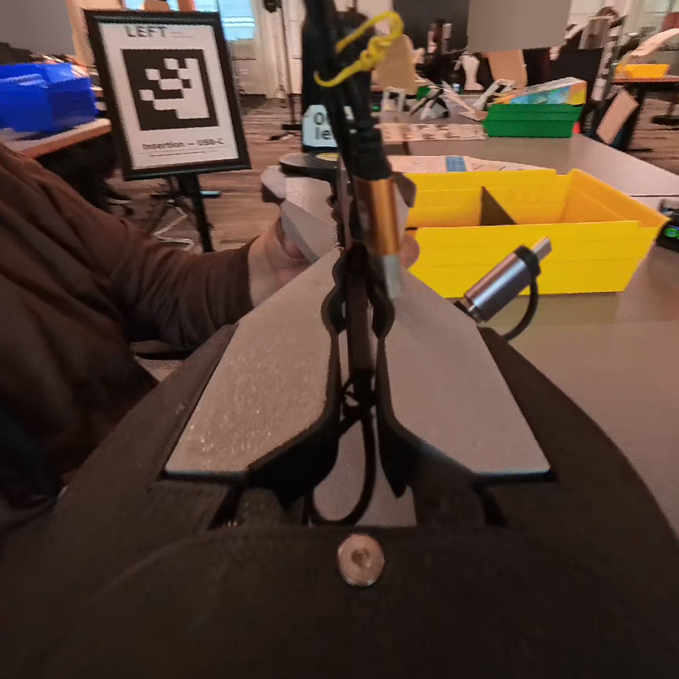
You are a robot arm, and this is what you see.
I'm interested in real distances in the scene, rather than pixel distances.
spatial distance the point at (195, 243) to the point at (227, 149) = 179.5 cm.
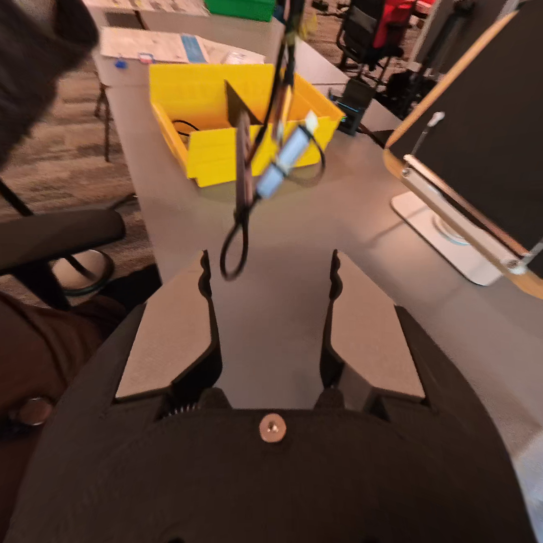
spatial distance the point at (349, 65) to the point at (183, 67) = 384.9 cm.
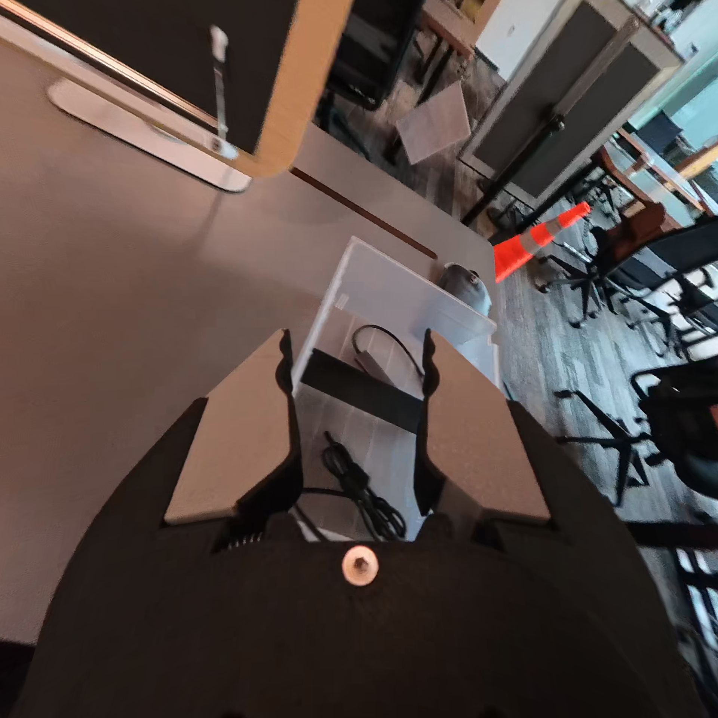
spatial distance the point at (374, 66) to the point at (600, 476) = 248.9 cm.
